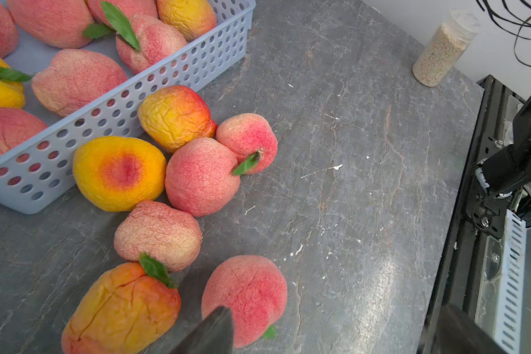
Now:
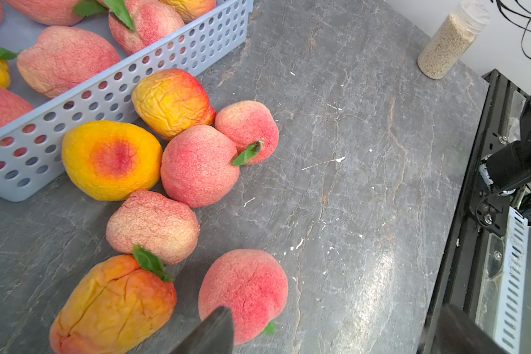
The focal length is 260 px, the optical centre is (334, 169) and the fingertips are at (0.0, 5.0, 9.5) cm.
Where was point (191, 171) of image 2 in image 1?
[194, 181]
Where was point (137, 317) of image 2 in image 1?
[143, 322]
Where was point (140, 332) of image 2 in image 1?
[146, 336]
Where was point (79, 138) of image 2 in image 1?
[89, 153]
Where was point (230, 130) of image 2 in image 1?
[231, 141]
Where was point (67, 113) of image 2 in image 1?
[78, 130]
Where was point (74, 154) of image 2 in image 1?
[84, 168]
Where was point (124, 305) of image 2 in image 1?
[131, 310]
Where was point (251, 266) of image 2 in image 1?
[251, 270]
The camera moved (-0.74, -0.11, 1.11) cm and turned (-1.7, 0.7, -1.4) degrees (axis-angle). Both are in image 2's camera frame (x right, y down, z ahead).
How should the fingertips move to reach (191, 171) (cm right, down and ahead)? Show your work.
Same point in image 1: (194, 181)
Lens distortion: small
Corrected for the turn = (194, 181) rotated by (1.7, -0.7, 1.4) degrees = (190, 170)
Disparity in x = 190 − 191 = -1 px, too small to triangulate
Depth by eye ≈ 23.0 cm
Right of the camera = (x − centre x) × depth ÷ focal length = (191 − 334) × 23.0 ÷ 260 = -12.7 cm
Down from the camera = (y − centre y) × depth ÷ focal length = (171 − 169) × 23.0 ÷ 260 = 0.2 cm
Offset = (right, down, depth) − fingertips = (-12.7, 0.2, 23.0) − (0.0, 5.0, 9.5) = (-12.7, -4.8, 13.5) cm
Between the fingers? no
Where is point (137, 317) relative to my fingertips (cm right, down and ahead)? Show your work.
Same point in image 1: (143, 322)
Lens distortion: small
Corrected for the turn = (143, 322) rotated by (1.7, -0.7, 1.4) degrees = (138, 308)
Disparity in y = 308 − 317 = -9 px, too small to triangulate
Depth by eye ≈ 18.9 cm
Right of the camera ≈ -14.4 cm
Down from the camera ≈ 10.1 cm
Offset = (right, down, depth) − fingertips = (-14.4, 10.1, 18.9) − (0.0, 5.0, 9.5) = (-14.4, 5.1, 9.4) cm
Between the fingers? no
